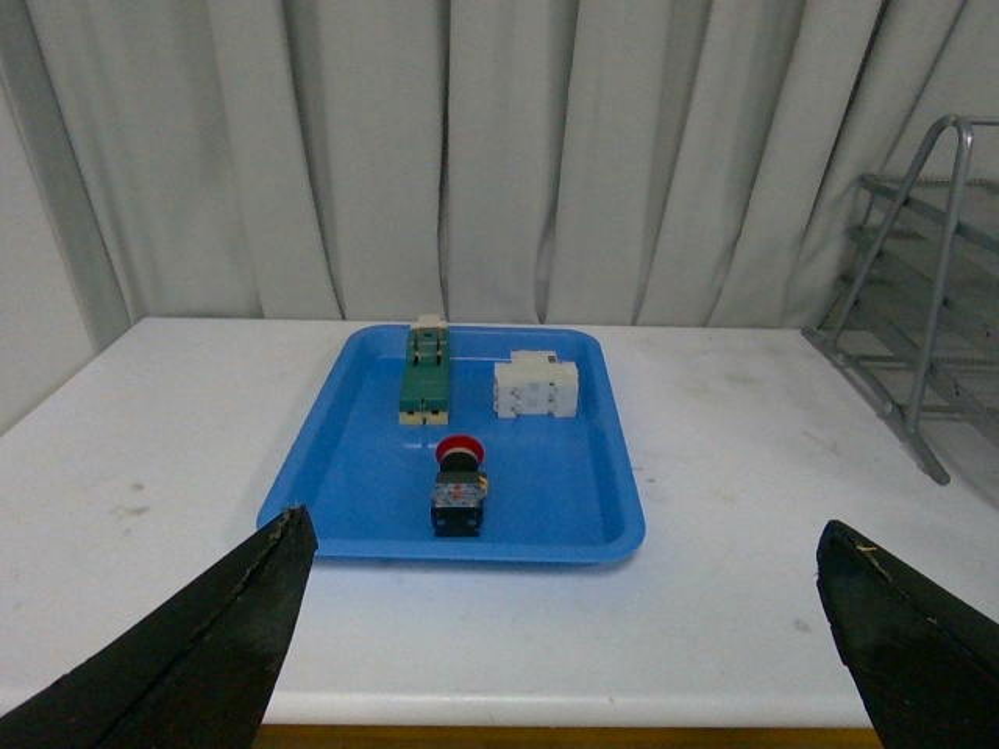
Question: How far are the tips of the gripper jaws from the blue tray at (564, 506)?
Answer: My estimate: 15.4 inches.

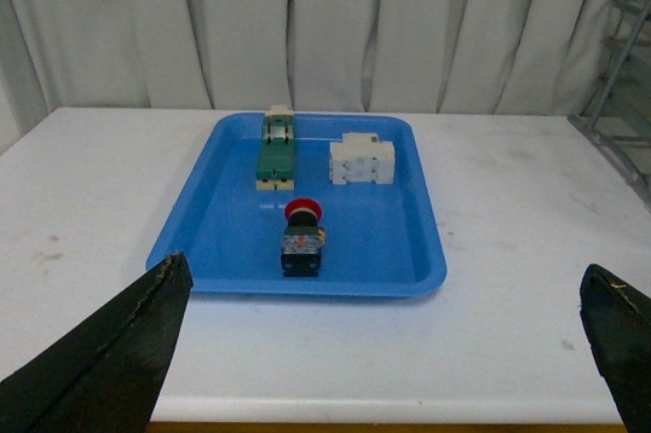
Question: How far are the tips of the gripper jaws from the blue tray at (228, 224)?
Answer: My estimate: 17.4 inches.

